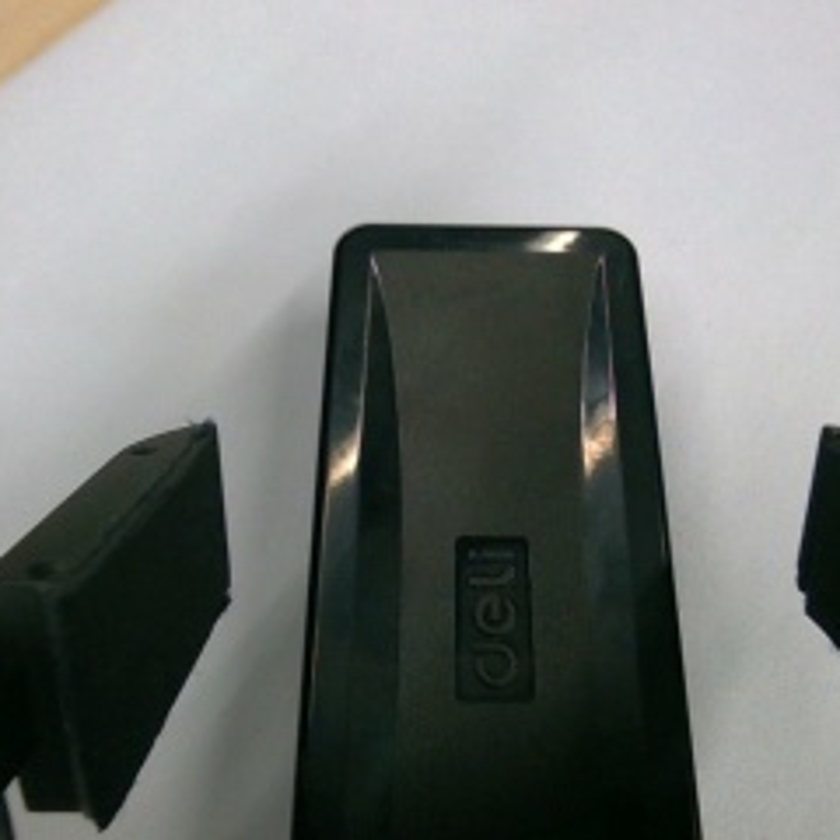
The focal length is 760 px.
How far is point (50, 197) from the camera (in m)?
0.16
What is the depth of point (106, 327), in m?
0.15
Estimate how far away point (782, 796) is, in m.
0.12
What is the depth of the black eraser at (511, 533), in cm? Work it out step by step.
Real span ≈ 4.8 cm
Edge pixels: (316, 533), (666, 533)
Span in the image = 666 − 316 = 350 px
Depth = focal length × real span / span in the image = 760 × 4.8 / 350 = 10.4 cm
